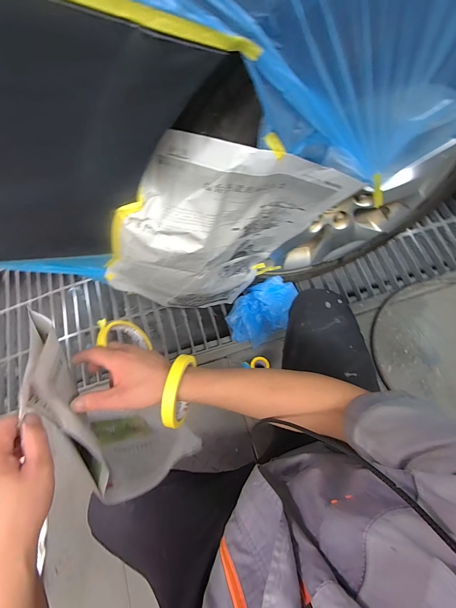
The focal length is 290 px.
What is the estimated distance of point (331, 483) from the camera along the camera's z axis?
32.8 cm

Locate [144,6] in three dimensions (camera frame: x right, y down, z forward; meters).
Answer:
(-0.065, -0.233, 0.227)

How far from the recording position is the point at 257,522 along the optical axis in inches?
12.77

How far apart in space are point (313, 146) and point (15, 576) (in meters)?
0.581

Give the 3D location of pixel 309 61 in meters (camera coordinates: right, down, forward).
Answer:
(0.084, -0.249, 0.298)

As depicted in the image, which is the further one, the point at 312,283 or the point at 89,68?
the point at 312,283

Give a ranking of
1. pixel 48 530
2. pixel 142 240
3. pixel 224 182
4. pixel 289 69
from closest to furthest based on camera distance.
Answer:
pixel 289 69 → pixel 224 182 → pixel 142 240 → pixel 48 530

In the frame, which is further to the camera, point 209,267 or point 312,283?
point 312,283

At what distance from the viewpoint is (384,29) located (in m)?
0.294

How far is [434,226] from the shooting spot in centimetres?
94.3

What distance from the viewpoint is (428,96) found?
41.4cm

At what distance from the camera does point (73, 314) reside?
937mm

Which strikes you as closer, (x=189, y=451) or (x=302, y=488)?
(x=302, y=488)

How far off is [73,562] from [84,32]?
3.471ft

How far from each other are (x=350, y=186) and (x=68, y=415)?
0.523m

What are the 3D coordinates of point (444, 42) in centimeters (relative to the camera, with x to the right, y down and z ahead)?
(24.6, -29.7, 33.0)

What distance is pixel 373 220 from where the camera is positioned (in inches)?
29.95

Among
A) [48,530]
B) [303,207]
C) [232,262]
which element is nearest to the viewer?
[303,207]

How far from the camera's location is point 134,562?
51.8 cm

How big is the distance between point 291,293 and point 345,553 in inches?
23.84

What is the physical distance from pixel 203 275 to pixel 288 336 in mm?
235

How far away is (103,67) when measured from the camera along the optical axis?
0.268 metres

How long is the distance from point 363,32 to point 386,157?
10.43 inches
